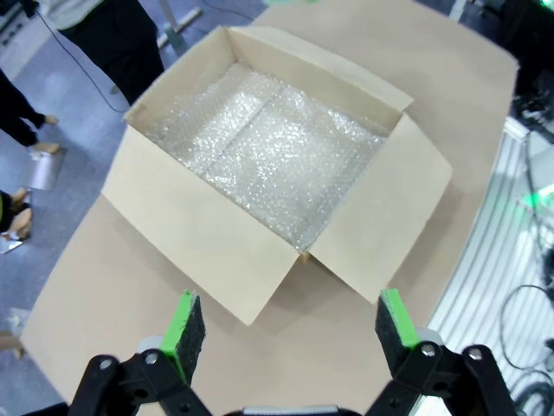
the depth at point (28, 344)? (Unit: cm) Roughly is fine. 46
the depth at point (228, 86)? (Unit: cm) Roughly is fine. 56
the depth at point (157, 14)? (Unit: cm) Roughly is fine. 193
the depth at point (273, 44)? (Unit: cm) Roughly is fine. 49
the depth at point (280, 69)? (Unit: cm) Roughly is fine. 53
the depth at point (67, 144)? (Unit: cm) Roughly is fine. 168
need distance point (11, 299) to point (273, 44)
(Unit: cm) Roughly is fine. 206
